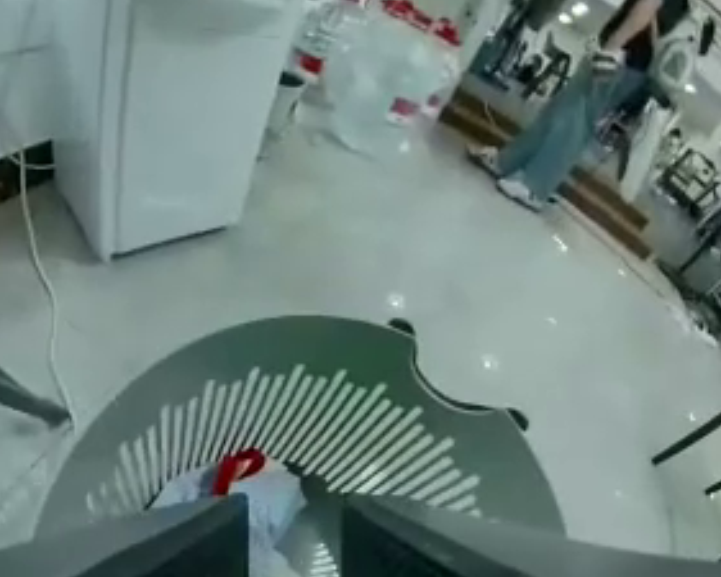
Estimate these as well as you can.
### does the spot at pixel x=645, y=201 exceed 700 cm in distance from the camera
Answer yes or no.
No.

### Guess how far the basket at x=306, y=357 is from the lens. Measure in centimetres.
The camera is 32 cm from the basket at x=306, y=357.

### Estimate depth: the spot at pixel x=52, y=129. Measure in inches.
The depth is 22 in.

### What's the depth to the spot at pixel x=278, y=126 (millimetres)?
About 1001 mm from the camera.

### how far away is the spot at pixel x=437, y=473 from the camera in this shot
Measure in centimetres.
34 cm.

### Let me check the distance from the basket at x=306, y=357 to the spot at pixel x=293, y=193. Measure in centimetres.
Close to 75 cm.

